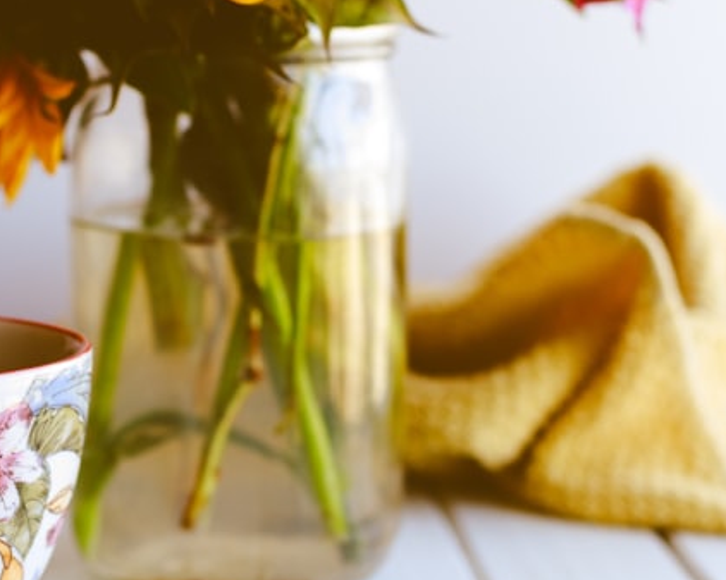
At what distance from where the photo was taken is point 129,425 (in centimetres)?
62

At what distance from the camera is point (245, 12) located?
546 mm

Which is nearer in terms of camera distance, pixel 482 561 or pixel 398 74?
pixel 482 561

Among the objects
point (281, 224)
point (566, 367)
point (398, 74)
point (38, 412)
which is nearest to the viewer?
point (38, 412)

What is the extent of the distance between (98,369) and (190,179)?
0.07m

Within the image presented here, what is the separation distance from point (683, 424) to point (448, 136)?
24 centimetres

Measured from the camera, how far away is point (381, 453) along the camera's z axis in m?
0.64

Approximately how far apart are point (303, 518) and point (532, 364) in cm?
16

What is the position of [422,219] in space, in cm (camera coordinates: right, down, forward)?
(3, -3, 94)

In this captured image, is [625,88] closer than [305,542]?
No

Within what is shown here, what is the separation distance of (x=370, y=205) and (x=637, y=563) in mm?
166

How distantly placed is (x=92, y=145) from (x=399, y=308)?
119mm

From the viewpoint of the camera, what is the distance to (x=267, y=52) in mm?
562

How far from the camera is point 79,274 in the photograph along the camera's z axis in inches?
25.1

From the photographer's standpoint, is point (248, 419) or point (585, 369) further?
point (585, 369)

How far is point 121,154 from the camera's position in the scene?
62 centimetres

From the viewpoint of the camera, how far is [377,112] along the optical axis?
2.03 feet

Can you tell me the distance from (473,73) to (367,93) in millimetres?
317

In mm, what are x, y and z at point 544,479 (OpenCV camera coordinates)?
(69, 72, 728)

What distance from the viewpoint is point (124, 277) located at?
0.61 metres

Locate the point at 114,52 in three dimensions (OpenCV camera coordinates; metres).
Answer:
(-0.07, -0.07, 0.55)

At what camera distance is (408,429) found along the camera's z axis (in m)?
0.74

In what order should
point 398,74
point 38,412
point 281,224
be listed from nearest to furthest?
point 38,412 < point 281,224 < point 398,74
